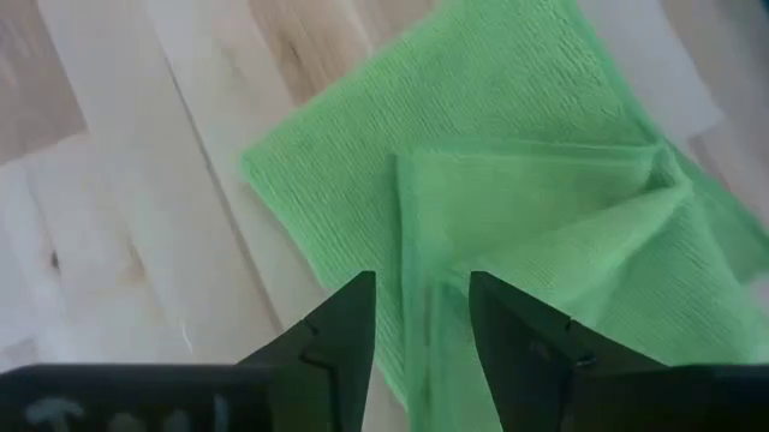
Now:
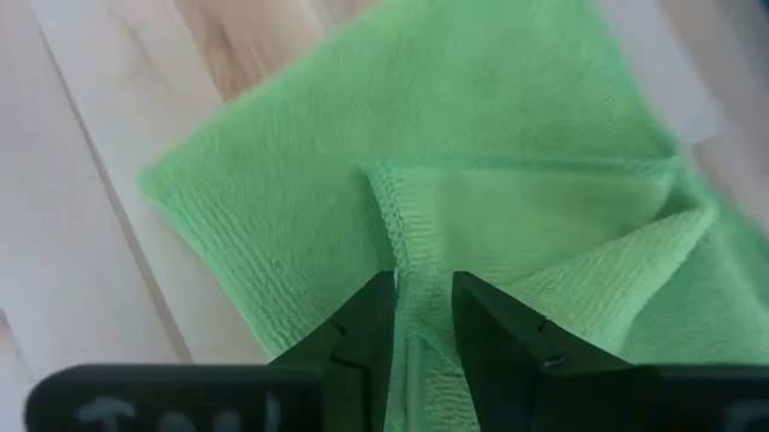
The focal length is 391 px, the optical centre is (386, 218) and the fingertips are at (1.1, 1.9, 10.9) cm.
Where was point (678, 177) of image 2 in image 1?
[658, 159]
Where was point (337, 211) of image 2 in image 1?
[380, 187]
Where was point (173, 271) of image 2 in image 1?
[259, 236]
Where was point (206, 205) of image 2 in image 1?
[284, 181]
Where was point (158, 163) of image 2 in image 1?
[249, 149]
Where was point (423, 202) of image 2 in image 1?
[441, 180]
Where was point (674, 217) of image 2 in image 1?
[653, 193]
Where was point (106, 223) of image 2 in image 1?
[210, 196]
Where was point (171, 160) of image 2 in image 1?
[258, 147]
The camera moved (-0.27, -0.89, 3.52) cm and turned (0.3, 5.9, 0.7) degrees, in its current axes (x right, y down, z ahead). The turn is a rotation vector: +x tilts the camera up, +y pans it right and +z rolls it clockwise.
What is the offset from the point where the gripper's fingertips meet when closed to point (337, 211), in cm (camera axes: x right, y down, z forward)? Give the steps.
In image 1: (380, 187)
Lens distortion: small
Corrected for the turn = (380, 187) rotated by (-0.3, -5.9, -0.7) degrees = (339, 189)
Parallax in y = 189 - 211 = -22 px
Pixels from centre = 189 - 218 = -29 px
Depth = (focal length × move down - pixels from centre × move ahead) / parallax = (391 × (-0.89) - (-29) × 3.52) / (-22) = (-347.99 - (-102.08)) / (-22) = -245.91 / (-22) = 11.2 cm
Right of the camera = (x - centre x) × depth / focal length = (337 - 386) × 11.2 / 391 = -1.4 cm
Down from the camera = (y - centre y) × depth / focal length = (211 - 218) × 11.2 / 391 = -0.2 cm
Offset = (right, down, depth) - fingertips = (-1.4, -0.2, 11.2) - (1.1, 1.9, 10.9) = (-2.5, -2.1, 0.3) cm
Between the fingers? no
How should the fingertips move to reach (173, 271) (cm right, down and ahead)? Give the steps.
In image 1: (259, 236)
Lens distortion: small
Corrected for the turn = (259, 236) rotated by (-0.3, -5.9, -0.7) degrees = (213, 241)
Parallax in x = 213 - 173 = 40 px
Pixels from centre = 213 - 386 = -173 px
Depth = (focal length × move right - pixels from centre × move ahead) / parallax = (391 × (-0.27) - (-173) × 3.52) / 40 = (-105.57 - (-608.96)) / 40 = 503.39 / 40 = 12.6 cm
Right of the camera = (x - centre x) × depth / focal length = (173 - 386) × 12.6 / 391 = -6.9 cm
Down from the camera = (y - centre y) × depth / focal length = (271 - 218) × 12.6 / 391 = 1.7 cm
Offset = (right, down, depth) - fingertips = (-6.9, 1.7, 12.6) - (1.1, 1.9, 10.9) = (-8.0, -0.2, 1.7) cm
Between the fingers? no
